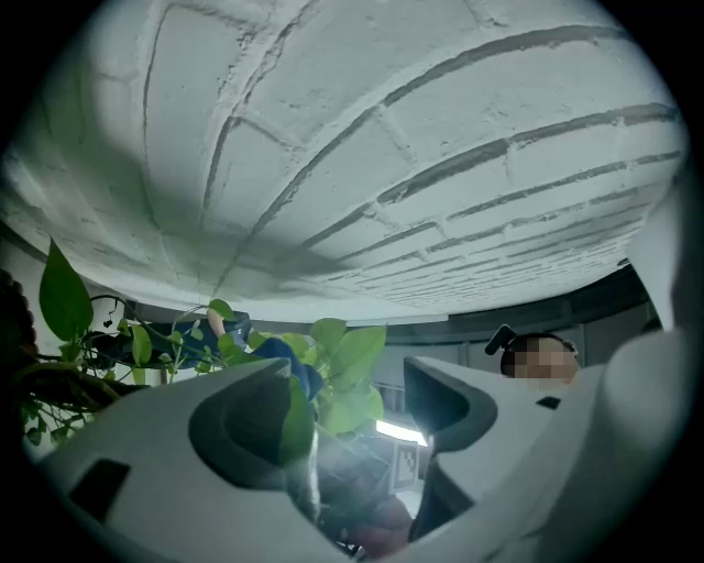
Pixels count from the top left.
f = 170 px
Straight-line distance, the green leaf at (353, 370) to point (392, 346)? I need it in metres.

2.137 m

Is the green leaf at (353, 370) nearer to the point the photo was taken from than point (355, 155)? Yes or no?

No

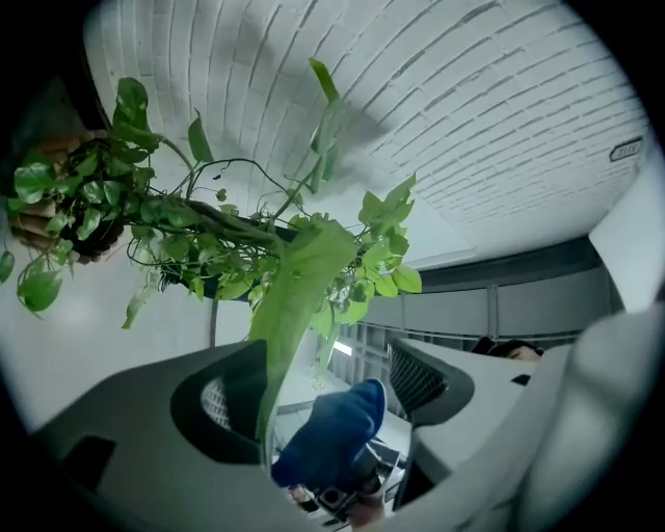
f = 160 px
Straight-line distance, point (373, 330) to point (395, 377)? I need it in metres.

3.530 m

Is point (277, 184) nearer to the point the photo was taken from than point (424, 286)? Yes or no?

Yes

